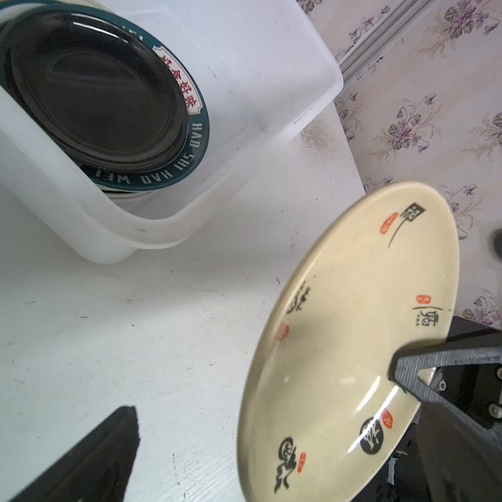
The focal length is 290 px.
### Using the black plate at pixel x=78, y=70 as the anchor, say whether the cream plate at pixel x=368, y=297 is right or left of it in the image.
A: right
B: left
A

### To reach the black plate at pixel x=78, y=70 in this image, which way should the cream plate at pixel x=368, y=297 go vertically?
A: down
B: up
B

### When the cream plate at pixel x=368, y=297 is the comparison point, does the black plate at pixel x=78, y=70 sit closer to the camera or farther from it?
A: farther
B: closer
A

